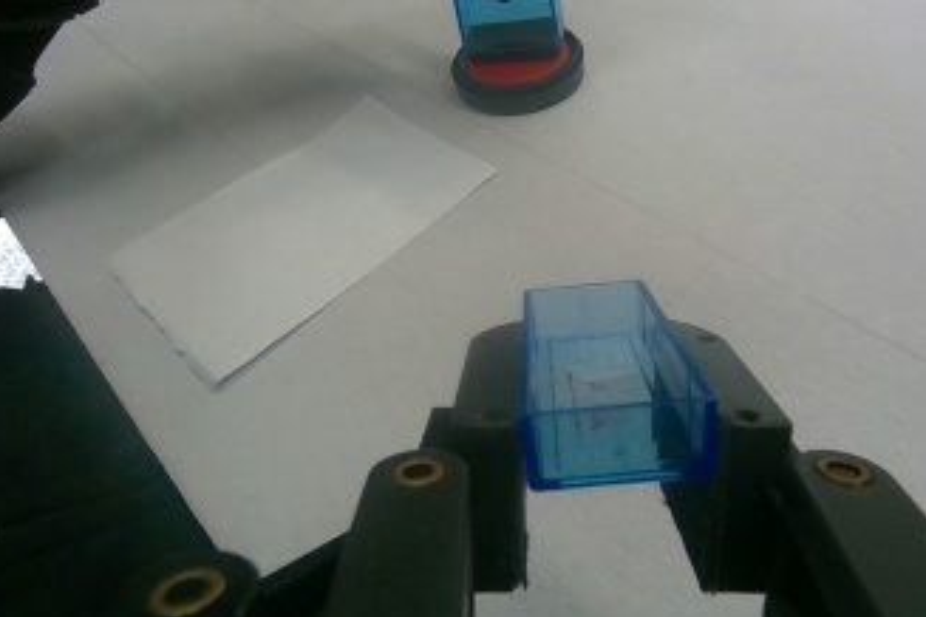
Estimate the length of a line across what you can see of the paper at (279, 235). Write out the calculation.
True size ≈ 14.9 cm
Edges: (160, 324), (421, 130)
Apparent size = √((421 − 160)² + (324 − 130)²) = 325 px
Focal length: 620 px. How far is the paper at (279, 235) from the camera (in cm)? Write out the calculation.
Distance from the camera = focal length × true size / apparent size = 620 × 14.9 / 325 = 28.4 cm
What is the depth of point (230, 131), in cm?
33.0
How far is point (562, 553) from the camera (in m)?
0.180
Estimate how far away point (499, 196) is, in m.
0.273
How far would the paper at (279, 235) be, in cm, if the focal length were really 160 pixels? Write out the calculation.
Distance from the camera = focal length × true size / apparent size = 160 × 14.9 / 325 = 7.3 cm
